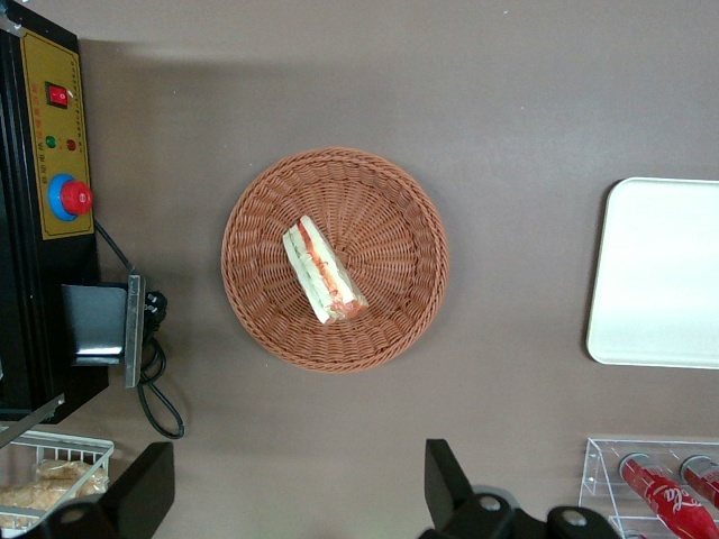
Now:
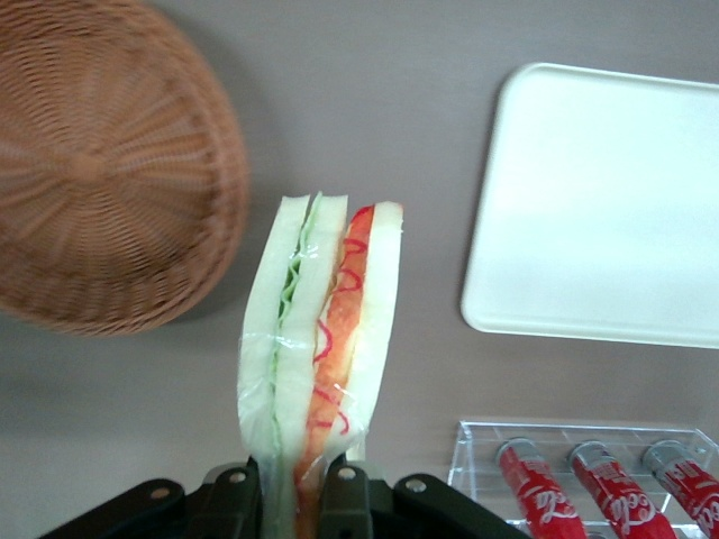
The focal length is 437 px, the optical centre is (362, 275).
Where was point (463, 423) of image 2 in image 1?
[590, 440]
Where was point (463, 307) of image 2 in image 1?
[587, 345]
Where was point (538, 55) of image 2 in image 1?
[630, 172]
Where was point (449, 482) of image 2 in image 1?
[582, 491]
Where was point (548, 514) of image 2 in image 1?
[678, 504]
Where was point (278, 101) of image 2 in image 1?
[459, 211]
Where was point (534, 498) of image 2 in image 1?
[662, 493]
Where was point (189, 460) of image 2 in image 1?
[378, 472]
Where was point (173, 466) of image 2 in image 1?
[366, 477]
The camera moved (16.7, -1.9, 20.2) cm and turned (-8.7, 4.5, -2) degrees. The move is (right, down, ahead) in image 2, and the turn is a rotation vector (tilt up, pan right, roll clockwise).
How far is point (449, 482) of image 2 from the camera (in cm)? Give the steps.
Same point in image 1: (582, 491)
Lens distortion: small
Corrected for the turn = (582, 491) rotated by (8.7, -4.5, 2) degrees = (523, 414)
Disparity in x = 523 - 449 = 74 px
Pixels from centre = 523 - 362 = 161 px
Depth = (focal length * move right - pixels from centre * move ahead) / disparity = (437 * 16.7 - 161 * 20.2) / 74 = (7297.9 - 3252.2) / 74 = 4045.7 / 74 = 54.7 cm
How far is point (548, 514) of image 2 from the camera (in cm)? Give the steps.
Same point in image 1: (678, 504)
Lens distortion: small
Corrected for the turn = (678, 504) rotated by (8.7, -4.5, 2) degrees = (605, 425)
Disparity in y = 425 - 514 = -89 px
Pixels from centre = 425 - 275 = 150 px
Depth = (focal length * move down - pixels from centre * move ahead) / disparity = (437 * (-1.9) - 150 * 20.2) / (-89) = (-830.3 - 3030) / (-89) = -3860.3 / (-89) = 43.4 cm
